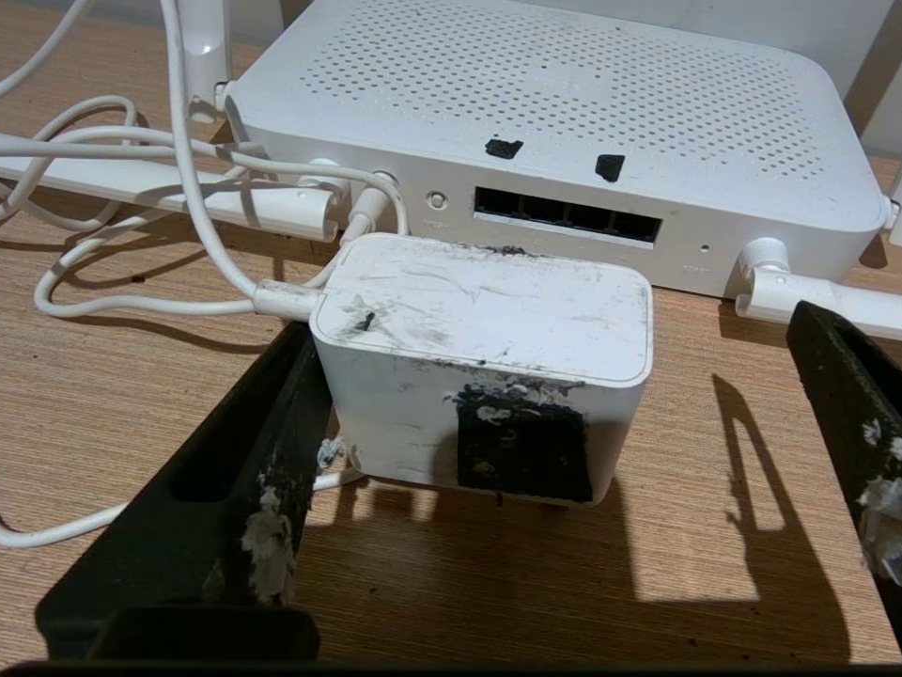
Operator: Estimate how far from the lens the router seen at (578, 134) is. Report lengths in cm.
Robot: 18.1 centimeters.
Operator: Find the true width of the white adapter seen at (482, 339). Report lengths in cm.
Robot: 5.0 centimeters.
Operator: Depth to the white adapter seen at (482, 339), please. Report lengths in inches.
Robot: 3.6 inches.
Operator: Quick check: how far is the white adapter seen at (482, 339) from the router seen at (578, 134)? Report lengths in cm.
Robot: 11.1 centimeters.
